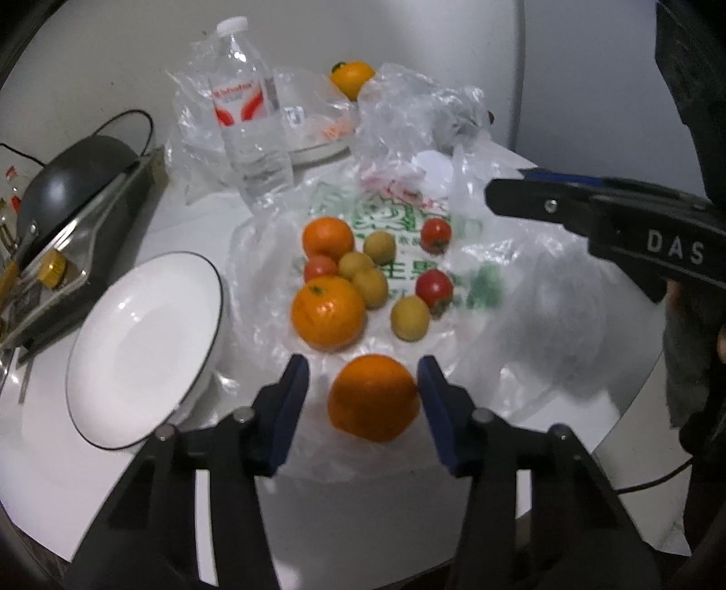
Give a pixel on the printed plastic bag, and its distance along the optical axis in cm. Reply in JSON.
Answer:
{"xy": [399, 218], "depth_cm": 26.4}

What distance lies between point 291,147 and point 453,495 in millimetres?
399

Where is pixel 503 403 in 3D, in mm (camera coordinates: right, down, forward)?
(82, 64, 136)

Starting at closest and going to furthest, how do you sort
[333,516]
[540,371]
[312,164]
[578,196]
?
[578,196]
[333,516]
[540,371]
[312,164]

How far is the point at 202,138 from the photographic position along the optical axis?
0.267m

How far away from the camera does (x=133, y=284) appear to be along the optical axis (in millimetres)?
200

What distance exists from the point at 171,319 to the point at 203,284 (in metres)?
0.047

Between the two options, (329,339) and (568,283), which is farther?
(568,283)

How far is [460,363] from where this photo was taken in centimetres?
15.8

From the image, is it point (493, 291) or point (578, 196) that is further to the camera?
point (493, 291)

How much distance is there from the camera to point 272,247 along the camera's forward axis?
20.4 centimetres

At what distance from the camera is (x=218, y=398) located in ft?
0.488

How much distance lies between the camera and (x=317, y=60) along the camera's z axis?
0.438 meters

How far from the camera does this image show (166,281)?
206mm

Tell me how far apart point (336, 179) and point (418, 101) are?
122mm

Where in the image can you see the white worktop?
(55, 477)

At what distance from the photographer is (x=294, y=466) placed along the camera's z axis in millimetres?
121

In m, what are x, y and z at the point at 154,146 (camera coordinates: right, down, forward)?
(-0.461, -0.326, 0.426)

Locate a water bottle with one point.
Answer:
(250, 123)

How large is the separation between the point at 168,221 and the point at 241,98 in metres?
0.227
